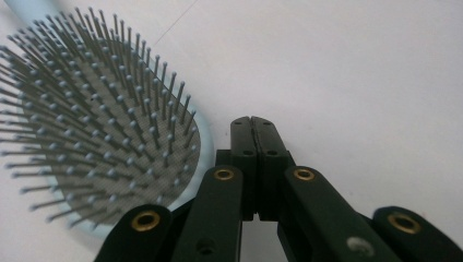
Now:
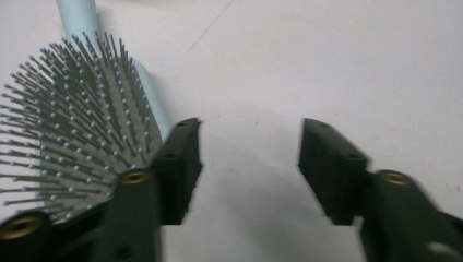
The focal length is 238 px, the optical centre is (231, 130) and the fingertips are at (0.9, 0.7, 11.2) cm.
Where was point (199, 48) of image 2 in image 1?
[167, 41]
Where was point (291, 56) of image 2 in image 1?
[267, 58]
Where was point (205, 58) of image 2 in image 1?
[174, 54]
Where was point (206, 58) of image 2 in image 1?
[175, 54]
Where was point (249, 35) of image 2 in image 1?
[223, 30]
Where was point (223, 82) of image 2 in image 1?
[192, 83]
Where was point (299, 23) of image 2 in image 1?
[278, 21]
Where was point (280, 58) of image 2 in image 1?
[255, 59]
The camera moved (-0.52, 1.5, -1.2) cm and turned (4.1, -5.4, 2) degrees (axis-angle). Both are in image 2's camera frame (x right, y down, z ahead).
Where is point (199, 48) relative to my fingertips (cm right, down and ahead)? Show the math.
Match in image 1: (167, 41)
Lens distortion: small
Corrected for the turn = (167, 41) rotated by (-4.1, 5.4, -2) degrees = (189, 63)
Disparity in y = 63 − 48 = 15 px
Pixels from centre = 63 − 130 = -67 px
Depth = (focal length × move down − pixels from centre × move ahead) ÷ disparity = (238 × 1.5 − (-67) × (-1.2)) ÷ 15 = (357 − 80.4) ÷ 15 = 276.6 ÷ 15 = 18.4 cm
Right of the camera = (x − centre x) × depth ÷ focal length = (199 − 231) × 18.4 ÷ 238 = -2.5 cm
Down from the camera = (y − centre y) × depth ÷ focal length = (48 − 130) × 18.4 ÷ 238 = -6.3 cm
Offset = (right, down, depth) − fingertips = (-2.5, -6.3, 18.4) − (0.9, 0.7, 11.2) = (-3.4, -7.0, 7.2) cm
Between the fingers? no
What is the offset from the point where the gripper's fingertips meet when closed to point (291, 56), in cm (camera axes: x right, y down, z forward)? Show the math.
Match in image 1: (267, 58)
Lens distortion: small
Corrected for the turn = (267, 58) rotated by (-4.1, 5.4, -2) degrees = (287, 74)
Disparity in y = 74 − 56 = 18 px
Pixels from centre = 74 − 130 = -56 px
Depth = (focal length × move down − pixels from centre × move ahead) ÷ disparity = (238 × 1.5 − (-56) × (-1.2)) ÷ 18 = (357 − 67.2) ÷ 18 = 289.8 ÷ 18 = 16.1 cm
Right of the camera = (x − centre x) × depth ÷ focal length = (291 − 231) × 16.1 ÷ 238 = 4.1 cm
Down from the camera = (y − centre y) × depth ÷ focal length = (56 − 130) × 16.1 ÷ 238 = -5.0 cm
Offset = (right, down, depth) − fingertips = (4.1, -5.0, 16.1) − (0.9, 0.7, 11.2) = (3.2, -5.7, 4.9) cm
Between the fingers? no
